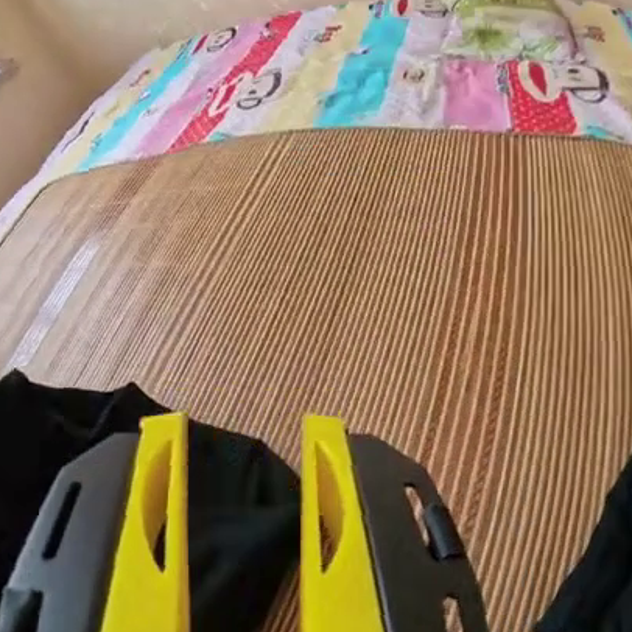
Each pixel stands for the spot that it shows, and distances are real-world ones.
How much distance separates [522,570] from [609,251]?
38.8 centimetres

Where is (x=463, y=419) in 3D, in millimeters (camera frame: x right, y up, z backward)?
(143, -93, -406)

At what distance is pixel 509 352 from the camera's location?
0.44 metres

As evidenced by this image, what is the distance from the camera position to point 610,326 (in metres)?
0.43

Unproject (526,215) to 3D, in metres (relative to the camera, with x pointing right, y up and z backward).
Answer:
(0.276, 0.141, -0.556)

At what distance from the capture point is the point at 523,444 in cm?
37.6

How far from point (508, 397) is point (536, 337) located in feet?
0.27

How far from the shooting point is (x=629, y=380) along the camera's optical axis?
0.39 m

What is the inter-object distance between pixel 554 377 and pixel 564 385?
0.01m

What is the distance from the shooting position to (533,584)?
0.30 meters

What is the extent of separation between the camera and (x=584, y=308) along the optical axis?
45.0cm

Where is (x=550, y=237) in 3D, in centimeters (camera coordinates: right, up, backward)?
(29.1, 10.9, -52.2)

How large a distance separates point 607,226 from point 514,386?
0.28 m

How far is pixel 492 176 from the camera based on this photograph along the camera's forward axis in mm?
620

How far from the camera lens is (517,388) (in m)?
0.41

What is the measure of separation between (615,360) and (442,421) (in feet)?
0.65

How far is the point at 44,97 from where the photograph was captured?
1606mm

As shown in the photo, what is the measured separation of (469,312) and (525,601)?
299 millimetres
